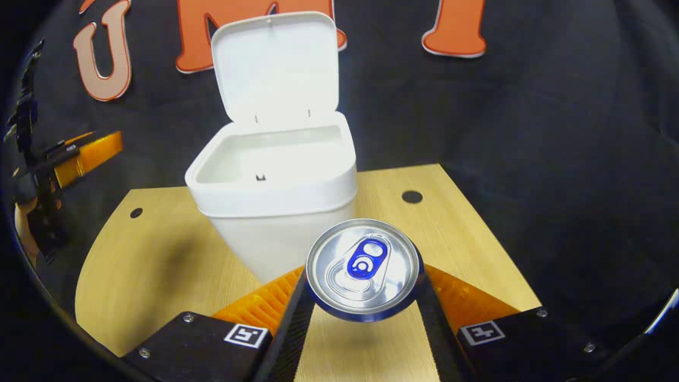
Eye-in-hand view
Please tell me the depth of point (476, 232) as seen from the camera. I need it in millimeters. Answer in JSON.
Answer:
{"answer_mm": 459}
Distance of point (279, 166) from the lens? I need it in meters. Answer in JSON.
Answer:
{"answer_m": 0.425}
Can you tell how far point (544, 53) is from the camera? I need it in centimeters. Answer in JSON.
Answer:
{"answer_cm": 33.2}
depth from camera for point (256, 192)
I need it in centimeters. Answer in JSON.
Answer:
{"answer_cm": 22.2}
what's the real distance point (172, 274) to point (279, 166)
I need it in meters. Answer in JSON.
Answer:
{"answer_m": 0.359}
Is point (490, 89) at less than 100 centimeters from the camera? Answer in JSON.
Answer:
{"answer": true}
